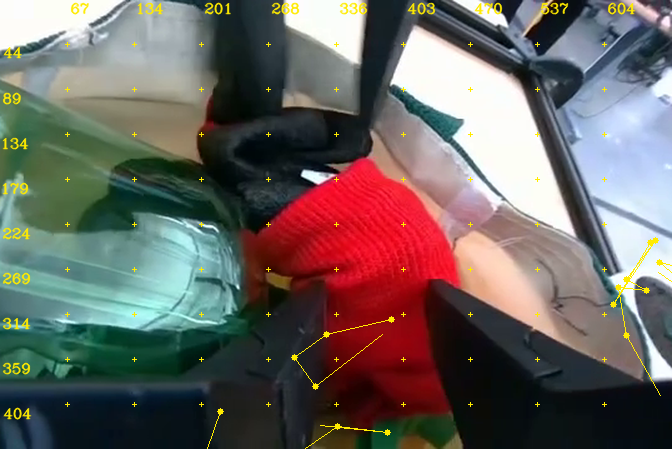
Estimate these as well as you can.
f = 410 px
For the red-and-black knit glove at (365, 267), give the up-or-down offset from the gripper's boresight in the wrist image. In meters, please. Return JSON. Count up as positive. {"up_m": 0.010}
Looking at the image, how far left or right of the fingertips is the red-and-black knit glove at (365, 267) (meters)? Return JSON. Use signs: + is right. {"right_m": -0.003}
